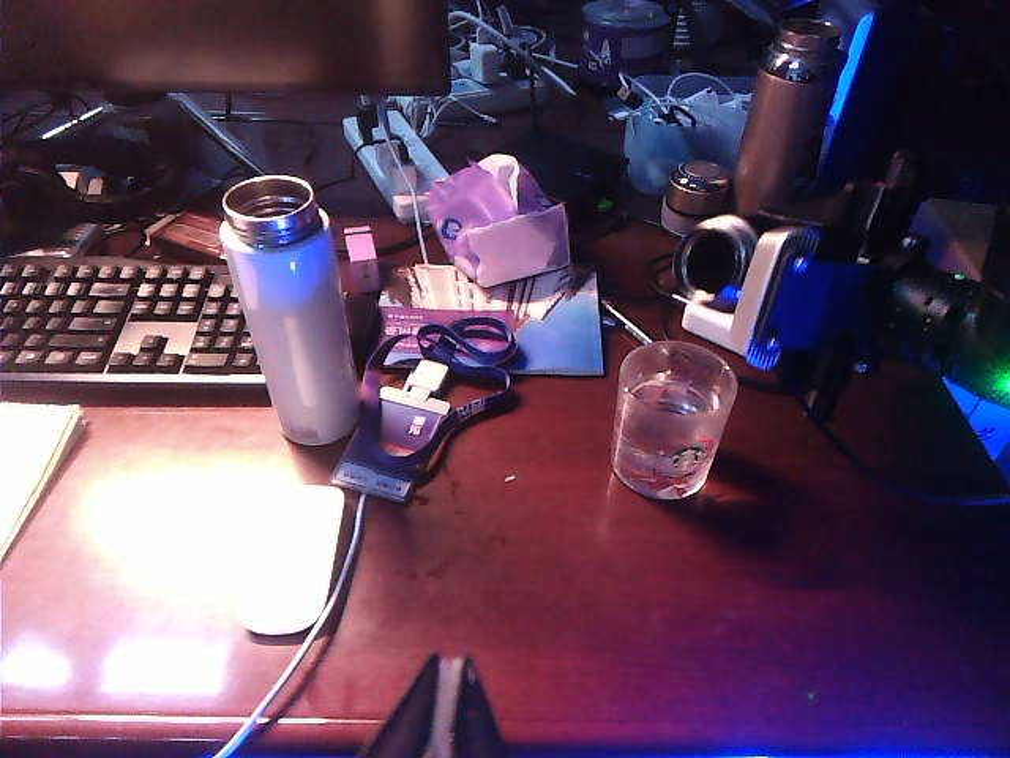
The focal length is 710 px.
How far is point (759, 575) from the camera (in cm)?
48.7
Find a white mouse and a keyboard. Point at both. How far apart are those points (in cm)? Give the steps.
White mouse: pixel (292, 529), depth: about 49.6 cm
Keyboard: pixel (82, 319), depth: about 61.3 cm
Difference across the image: about 26.5 cm
Depth difference = 61.3 - 49.6 = 11.7 cm
Distance = sqrt(difference across the image^2 + depth difference^2) = sqrt(26.5^2 + 11.7^2) = 29.0 cm
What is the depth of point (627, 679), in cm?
43.3
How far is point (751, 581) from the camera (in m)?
0.483
